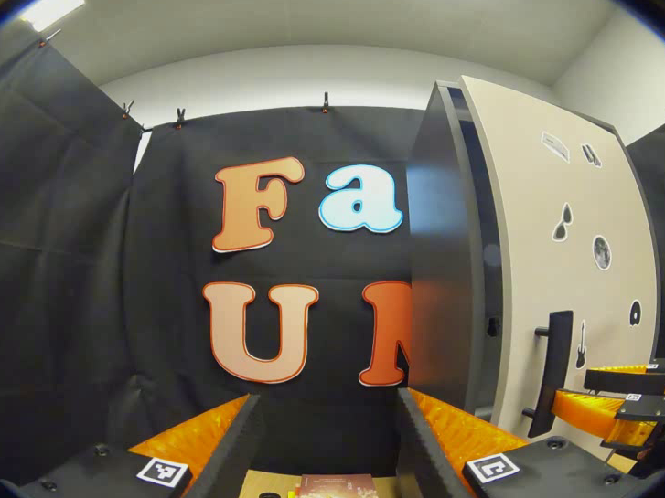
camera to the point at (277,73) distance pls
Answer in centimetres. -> It's about 157 cm away.
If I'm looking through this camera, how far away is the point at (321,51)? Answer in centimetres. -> The depth is 164 cm.
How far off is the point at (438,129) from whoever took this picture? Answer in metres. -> I'd say 0.41 m.
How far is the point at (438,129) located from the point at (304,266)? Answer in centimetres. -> It comes to 50 cm.
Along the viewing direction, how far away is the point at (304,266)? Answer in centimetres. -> I'd say 75 cm.
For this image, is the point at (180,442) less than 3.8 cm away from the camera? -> nope
